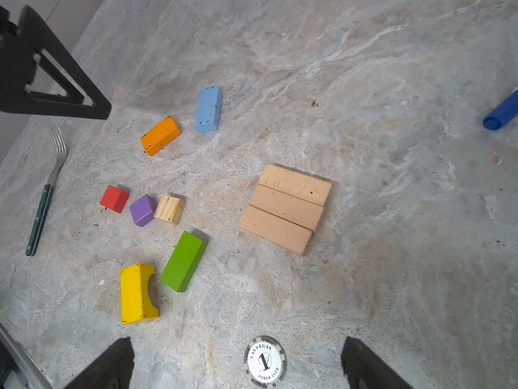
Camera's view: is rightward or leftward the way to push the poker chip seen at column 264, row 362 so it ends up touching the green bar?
Leftward
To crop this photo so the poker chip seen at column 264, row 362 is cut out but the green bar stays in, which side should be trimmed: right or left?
Right
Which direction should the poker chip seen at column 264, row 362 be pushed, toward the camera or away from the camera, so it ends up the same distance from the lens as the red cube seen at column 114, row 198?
Away from the camera
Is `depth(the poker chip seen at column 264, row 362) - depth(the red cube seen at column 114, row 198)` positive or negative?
Negative
